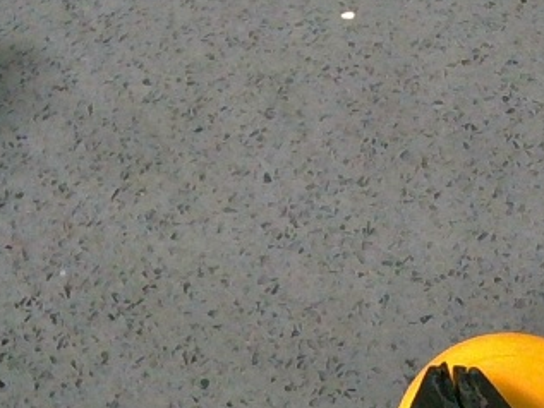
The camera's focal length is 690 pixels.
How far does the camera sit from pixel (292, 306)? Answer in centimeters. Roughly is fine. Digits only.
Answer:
20
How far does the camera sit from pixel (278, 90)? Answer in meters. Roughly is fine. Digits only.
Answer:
0.24
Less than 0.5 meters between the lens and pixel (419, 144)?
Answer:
yes
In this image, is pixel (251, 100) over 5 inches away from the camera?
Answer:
yes
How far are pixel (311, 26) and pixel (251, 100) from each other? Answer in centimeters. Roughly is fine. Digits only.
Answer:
4
